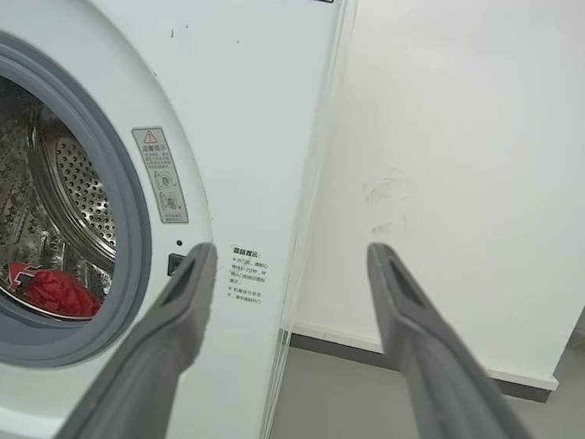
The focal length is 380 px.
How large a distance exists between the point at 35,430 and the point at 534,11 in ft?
3.477

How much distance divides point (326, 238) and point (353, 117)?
0.292m

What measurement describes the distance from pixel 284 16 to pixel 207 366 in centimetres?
29.5

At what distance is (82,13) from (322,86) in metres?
0.192

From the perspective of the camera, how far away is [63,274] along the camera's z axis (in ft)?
1.922

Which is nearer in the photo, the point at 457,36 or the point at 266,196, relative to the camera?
the point at 266,196

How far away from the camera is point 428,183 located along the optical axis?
87.9 cm

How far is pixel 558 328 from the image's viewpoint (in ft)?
3.027

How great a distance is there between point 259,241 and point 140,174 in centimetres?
11.9

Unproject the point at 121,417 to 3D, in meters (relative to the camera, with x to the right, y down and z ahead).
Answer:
(-0.029, 0.033, 0.062)

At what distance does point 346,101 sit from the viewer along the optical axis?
0.854 m

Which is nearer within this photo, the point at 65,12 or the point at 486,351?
the point at 65,12

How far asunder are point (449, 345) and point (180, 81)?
0.264 metres

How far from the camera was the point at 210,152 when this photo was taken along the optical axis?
0.292 m

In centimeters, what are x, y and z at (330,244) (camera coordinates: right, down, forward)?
(9.5, 6.2, 95.6)

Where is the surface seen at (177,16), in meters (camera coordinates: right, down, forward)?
(-0.080, -0.141, 0.268)

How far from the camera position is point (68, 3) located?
288 mm

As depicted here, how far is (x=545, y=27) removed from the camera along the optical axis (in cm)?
75.6

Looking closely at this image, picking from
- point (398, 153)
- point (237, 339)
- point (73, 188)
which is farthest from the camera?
point (398, 153)

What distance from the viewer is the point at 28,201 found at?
0.703 m

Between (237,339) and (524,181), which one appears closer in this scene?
(237,339)

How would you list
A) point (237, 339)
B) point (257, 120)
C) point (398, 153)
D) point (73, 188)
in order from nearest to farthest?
point (257, 120)
point (237, 339)
point (73, 188)
point (398, 153)

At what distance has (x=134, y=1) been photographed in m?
0.270
